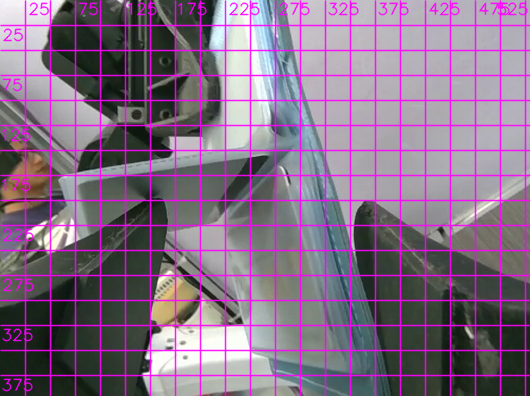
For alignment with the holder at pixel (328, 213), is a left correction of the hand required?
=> No.
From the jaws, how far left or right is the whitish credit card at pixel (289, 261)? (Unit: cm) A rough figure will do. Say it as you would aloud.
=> Right one centimetre.
